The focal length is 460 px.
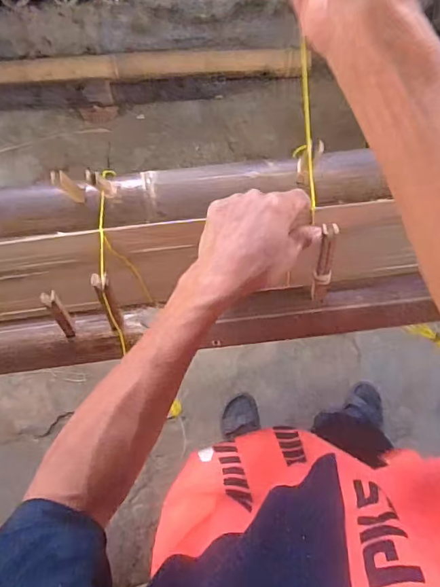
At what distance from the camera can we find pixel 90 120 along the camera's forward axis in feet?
4.64

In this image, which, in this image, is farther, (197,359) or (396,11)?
(197,359)

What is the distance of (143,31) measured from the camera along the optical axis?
1328 mm

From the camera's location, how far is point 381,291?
414 millimetres

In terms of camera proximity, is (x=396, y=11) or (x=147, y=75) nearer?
(x=396, y=11)

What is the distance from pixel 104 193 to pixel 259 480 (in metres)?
0.30

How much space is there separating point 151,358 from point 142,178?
22.4cm

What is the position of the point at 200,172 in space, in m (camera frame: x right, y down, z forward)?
(-0.020, -0.126, 0.475)

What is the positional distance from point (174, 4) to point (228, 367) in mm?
1009

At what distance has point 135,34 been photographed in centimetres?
133.8

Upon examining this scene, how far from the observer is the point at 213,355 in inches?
50.10

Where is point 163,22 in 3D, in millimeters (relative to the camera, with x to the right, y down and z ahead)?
(-160, -773, 1304)

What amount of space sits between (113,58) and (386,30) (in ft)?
4.54

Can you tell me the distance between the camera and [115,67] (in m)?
1.38

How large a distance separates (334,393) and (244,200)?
98.8 centimetres

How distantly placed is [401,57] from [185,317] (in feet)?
0.65

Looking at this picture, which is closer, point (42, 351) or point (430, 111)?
point (430, 111)

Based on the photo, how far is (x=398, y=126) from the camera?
23.2 centimetres

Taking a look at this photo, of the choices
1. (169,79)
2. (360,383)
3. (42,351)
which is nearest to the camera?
(42,351)

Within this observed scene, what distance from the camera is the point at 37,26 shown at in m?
1.32

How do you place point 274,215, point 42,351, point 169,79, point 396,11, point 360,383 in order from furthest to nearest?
point 169,79 → point 360,383 → point 42,351 → point 274,215 → point 396,11

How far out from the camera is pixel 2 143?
1.43 m

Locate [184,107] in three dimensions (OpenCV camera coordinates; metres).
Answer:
(-0.105, -0.550, 1.352)
